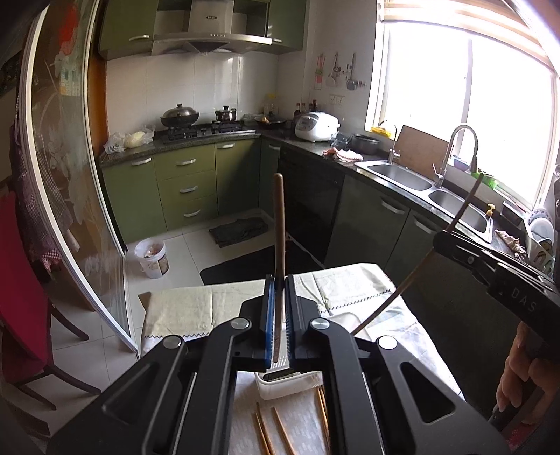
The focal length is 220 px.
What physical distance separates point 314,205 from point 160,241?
3.590 ft

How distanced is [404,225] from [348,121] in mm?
1085

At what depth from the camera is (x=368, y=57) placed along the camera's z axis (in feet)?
3.697

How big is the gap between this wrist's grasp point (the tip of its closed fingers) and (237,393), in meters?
0.292

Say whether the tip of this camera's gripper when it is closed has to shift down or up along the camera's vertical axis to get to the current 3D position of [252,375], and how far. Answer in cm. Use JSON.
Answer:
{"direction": "down", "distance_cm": 22.0}

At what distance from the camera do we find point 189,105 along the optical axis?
5.350 feet

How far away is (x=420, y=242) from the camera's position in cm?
79.5

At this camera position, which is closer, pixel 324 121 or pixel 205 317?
pixel 205 317

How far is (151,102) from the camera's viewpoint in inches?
55.56

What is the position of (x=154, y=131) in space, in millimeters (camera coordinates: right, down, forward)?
(-1015, -804, 1418)

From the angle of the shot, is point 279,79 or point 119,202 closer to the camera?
point 119,202

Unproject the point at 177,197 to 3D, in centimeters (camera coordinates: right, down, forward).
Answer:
(-78.5, -24.7, 153.6)

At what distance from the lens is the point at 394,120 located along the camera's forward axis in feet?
4.310

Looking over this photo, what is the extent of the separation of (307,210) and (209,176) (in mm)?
808

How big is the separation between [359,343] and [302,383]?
0.694 ft

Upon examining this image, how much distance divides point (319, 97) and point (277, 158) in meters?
0.767

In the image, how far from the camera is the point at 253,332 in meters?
0.077

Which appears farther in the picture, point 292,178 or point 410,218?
point 292,178

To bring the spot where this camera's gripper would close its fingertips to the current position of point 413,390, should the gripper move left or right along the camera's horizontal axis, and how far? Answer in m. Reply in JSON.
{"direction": "right", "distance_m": 0.044}

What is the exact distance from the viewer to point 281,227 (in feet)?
0.381

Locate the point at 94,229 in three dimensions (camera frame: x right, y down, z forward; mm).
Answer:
(-1016, 1, 871)

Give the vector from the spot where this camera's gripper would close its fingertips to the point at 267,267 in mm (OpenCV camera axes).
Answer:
(-77, 236, 1380)

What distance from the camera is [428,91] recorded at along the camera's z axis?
98.2cm

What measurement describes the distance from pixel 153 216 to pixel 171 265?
423 millimetres

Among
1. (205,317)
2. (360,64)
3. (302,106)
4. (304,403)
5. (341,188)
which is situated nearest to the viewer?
(304,403)

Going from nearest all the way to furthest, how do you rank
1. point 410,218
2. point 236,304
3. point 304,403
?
1. point 304,403
2. point 236,304
3. point 410,218

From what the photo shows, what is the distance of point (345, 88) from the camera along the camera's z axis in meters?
1.418
